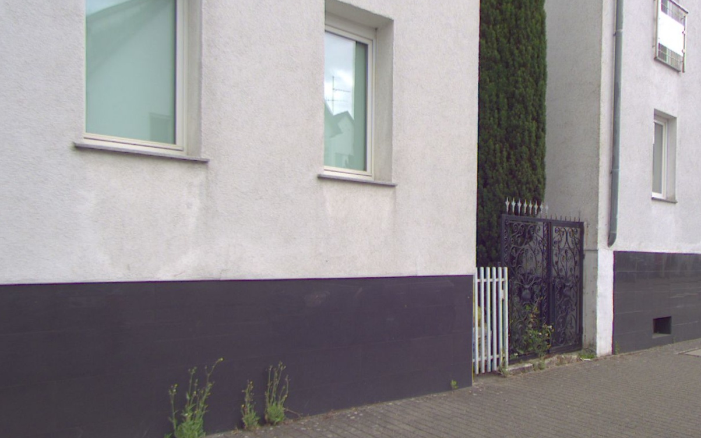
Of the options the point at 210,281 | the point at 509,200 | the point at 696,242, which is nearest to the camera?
the point at 210,281

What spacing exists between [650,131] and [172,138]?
24.4ft

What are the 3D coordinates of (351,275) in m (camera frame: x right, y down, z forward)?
(0.02, 0.48, 5.10)

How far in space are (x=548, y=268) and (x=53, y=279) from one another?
5.77 meters

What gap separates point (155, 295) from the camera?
4.11 meters

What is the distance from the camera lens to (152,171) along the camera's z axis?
4.16 meters

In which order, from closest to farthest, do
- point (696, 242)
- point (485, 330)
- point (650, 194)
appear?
point (485, 330) → point (650, 194) → point (696, 242)

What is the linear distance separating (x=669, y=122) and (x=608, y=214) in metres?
2.67

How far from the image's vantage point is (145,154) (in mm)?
4136

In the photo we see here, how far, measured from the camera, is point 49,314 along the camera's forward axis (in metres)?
3.71

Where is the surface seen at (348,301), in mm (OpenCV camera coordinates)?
(-10, 696, 5039)

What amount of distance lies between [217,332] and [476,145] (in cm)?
441

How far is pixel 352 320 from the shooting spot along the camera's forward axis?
5.03m

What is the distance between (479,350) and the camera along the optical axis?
6628mm

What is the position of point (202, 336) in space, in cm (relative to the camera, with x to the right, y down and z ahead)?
(-107, 82, 426)

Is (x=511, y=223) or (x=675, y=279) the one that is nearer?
(x=511, y=223)

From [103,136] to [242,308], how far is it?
151 centimetres

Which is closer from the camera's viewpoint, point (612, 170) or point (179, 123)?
point (179, 123)

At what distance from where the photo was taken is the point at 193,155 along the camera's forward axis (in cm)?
427

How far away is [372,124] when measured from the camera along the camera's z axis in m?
5.67

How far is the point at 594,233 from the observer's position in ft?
26.1

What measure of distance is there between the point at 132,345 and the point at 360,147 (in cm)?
281

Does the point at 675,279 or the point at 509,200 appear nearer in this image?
the point at 509,200
